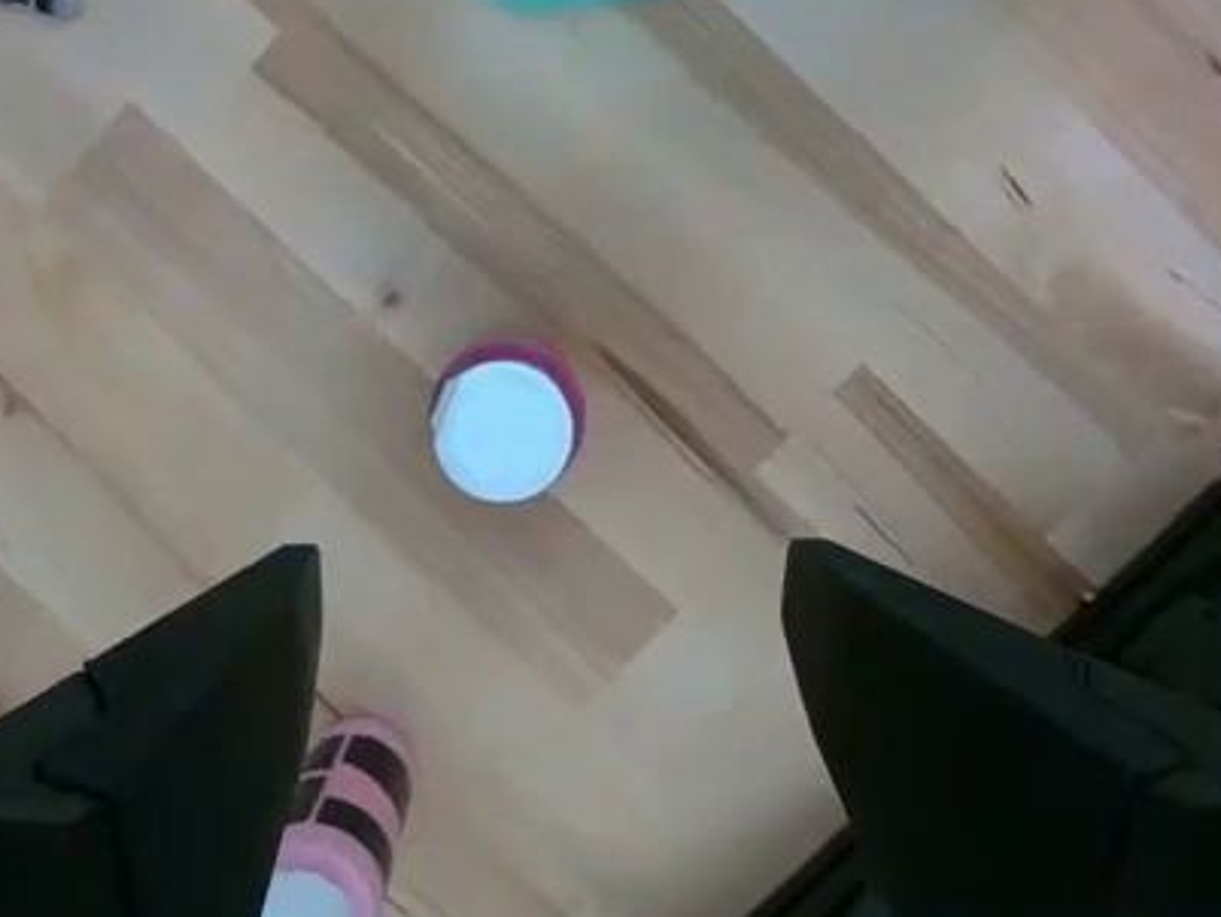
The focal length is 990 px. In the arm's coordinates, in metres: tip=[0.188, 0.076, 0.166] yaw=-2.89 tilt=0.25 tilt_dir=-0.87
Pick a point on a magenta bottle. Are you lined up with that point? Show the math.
Magenta bottle: pixel (502, 423)
Where the gripper would land: (591, 411)
Error right in the picture: about -0.015 m
Error up in the picture: about 0.009 m
Picture right, in the arm's axes = (cos(yaw), sin(yaw)) = (cos(-2.89), sin(-2.89)) = (-0.969, -0.249)
Picture up, in the arm's axes = (-sin(yaw), cos(yaw)) = (0.249, -0.969)
Move = error right * picture right + error up * picture up = -0.015 * (-0.969, -0.249) + 0.009 * (0.249, -0.969) = (0.017, -0.005) m
Target = tip + move = (0.188, 0.076) + (0.017, -0.005) = (0.205, 0.071) m
Length of the move = sqrt(0.017^2 + (-0.005)^2) = 0.018 m
Lined up (within 0.02 m)? 0.018 < 0.02, so yes
